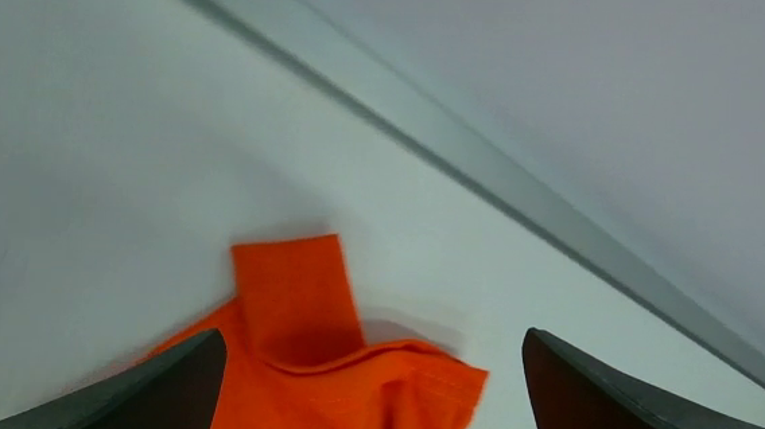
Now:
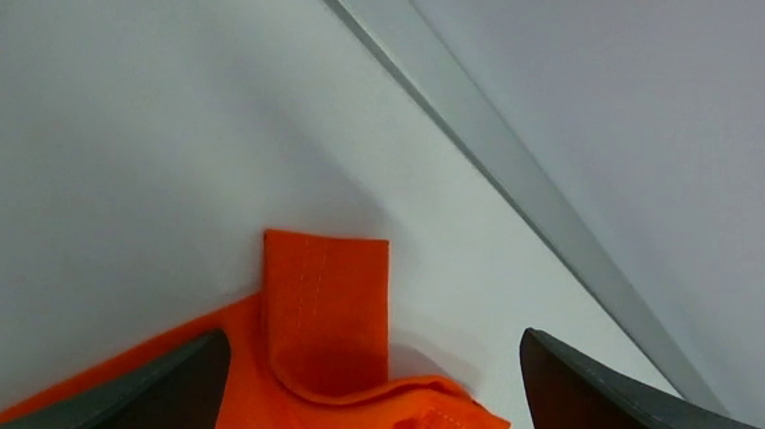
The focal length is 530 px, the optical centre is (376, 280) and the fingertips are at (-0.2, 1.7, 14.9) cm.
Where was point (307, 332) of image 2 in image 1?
[284, 320]
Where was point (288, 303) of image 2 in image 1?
[262, 300]
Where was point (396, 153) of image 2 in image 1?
[340, 161]
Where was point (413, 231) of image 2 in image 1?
[370, 221]
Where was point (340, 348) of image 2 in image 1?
[315, 328]
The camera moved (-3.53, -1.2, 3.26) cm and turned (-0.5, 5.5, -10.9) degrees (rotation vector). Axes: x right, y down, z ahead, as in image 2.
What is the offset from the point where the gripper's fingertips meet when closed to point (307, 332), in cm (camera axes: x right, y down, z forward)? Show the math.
Same point in image 1: (284, 320)
Lens distortion: small
Without the rotation = (284, 320) rotated by (0.5, -5.5, 10.9) degrees = (225, 293)
Parallax in x = 225 - 307 = -82 px
Pixels from centre = 225 - 376 = -151 px
Depth = (focal length * move right - pixels from centre * move ahead) / parallax = (530 * (-3.53) - (-151) * 3.26) / (-82) = (-1870.9 - (-492.26)) / (-82) = -1378.64 / (-82) = 16.8 cm
Right of the camera = (x - centre x) * depth / focal length = (307 - 376) * 16.8 / 530 = -2.2 cm
Down from the camera = (y - centre y) * depth / focal length = (332 - 280) * 16.8 / 530 = 1.6 cm
Offset = (right, down, depth) - fingertips = (-2.2, 1.6, 16.8) - (-0.2, 1.7, 14.9) = (-2.0, -0.1, 1.9) cm
Between the fingers? maybe
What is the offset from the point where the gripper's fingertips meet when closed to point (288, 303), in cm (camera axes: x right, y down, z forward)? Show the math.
Same point in image 1: (262, 300)
Lens distortion: small
Without the rotation = (262, 300) rotated by (0.5, -5.5, 10.9) degrees = (206, 268)
Parallax in x = 206 - 288 = -82 px
Pixels from centre = 206 - 376 = -170 px
Depth = (focal length * move right - pixels from centre * move ahead) / parallax = (530 * (-3.53) - (-170) * 3.26) / (-82) = (-1870.9 - (-554.2)) / (-82) = -1316.7 / (-82) = 16.1 cm
Right of the camera = (x - centre x) * depth / focal length = (288 - 376) * 16.1 / 530 = -2.7 cm
Down from the camera = (y - centre y) * depth / focal length = (303 - 280) * 16.1 / 530 = 0.7 cm
Offset = (right, down, depth) - fingertips = (-2.7, 0.7, 16.1) - (-0.2, 1.7, 14.9) = (-2.5, -1.0, 1.2) cm
Between the fingers? no
